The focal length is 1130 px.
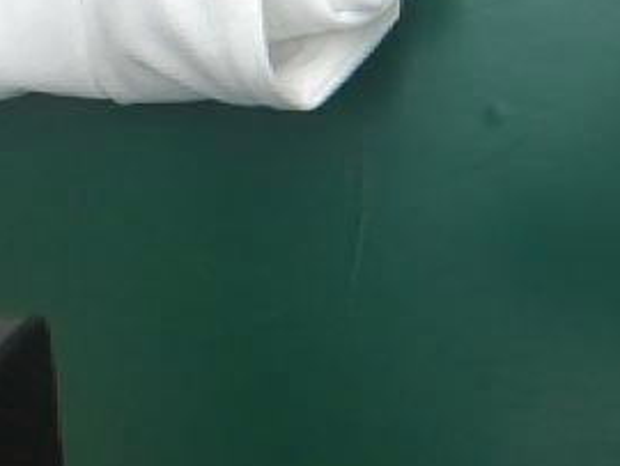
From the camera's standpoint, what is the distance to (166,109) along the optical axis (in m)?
0.279

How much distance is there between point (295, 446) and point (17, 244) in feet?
0.288

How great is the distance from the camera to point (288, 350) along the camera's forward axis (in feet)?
0.895

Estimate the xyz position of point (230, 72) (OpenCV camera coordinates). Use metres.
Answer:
(-0.017, -0.034, 0.239)

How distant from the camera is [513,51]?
0.250 m

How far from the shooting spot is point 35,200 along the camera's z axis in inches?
11.54

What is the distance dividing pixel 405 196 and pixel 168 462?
0.088m

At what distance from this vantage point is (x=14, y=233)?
296 mm

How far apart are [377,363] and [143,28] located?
9.3 centimetres

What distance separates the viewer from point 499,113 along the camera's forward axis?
25.2 centimetres

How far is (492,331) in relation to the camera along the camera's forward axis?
10.03 inches

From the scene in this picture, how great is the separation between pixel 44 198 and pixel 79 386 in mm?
48

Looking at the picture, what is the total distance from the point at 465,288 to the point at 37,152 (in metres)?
0.115

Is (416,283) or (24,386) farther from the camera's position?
(416,283)

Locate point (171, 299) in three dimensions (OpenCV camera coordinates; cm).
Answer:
(-3.4, 1.6, 28.2)

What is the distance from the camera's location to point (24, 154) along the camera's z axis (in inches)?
11.56

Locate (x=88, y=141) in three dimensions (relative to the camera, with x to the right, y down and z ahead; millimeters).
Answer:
(-56, -23, 287)

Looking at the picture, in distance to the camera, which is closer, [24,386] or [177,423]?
[24,386]

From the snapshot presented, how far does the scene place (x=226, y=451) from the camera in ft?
0.917

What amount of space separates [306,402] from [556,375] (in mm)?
59

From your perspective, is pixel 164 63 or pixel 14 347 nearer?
pixel 14 347
